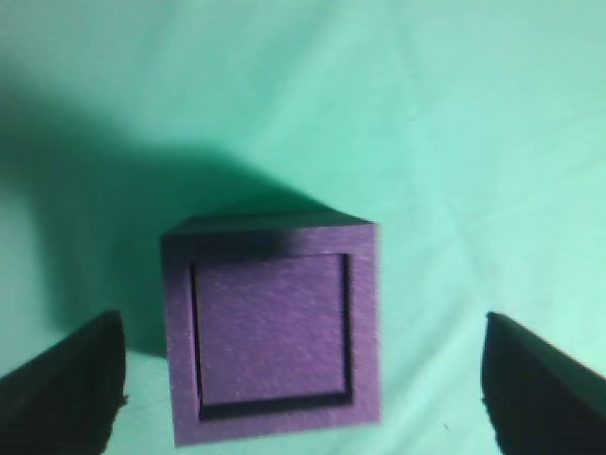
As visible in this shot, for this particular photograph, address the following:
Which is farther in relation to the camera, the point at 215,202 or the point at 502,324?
the point at 215,202

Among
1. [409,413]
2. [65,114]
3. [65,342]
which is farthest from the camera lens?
[409,413]

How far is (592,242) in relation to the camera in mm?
287

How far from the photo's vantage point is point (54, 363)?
0.089 metres

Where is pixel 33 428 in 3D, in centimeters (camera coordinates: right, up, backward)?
(-4.5, -3.6, -7.7)

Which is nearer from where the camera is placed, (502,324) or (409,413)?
(502,324)

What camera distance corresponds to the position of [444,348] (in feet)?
0.916

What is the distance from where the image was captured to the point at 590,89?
28.0 centimetres

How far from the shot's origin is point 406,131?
26.7 centimetres

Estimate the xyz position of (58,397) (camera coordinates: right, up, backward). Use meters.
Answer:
(-0.045, -0.034, -0.085)

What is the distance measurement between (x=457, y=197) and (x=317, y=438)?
161mm

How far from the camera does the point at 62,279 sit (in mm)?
250

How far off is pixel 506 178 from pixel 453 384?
0.127 meters

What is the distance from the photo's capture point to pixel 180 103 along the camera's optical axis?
9.90 inches

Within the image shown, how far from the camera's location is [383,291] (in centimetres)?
27.1

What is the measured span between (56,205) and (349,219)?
0.511ft

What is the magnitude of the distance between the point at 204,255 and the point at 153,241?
0.089 meters

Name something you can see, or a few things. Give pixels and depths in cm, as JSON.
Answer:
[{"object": "cube block", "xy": [269, 327], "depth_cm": 18.3}]
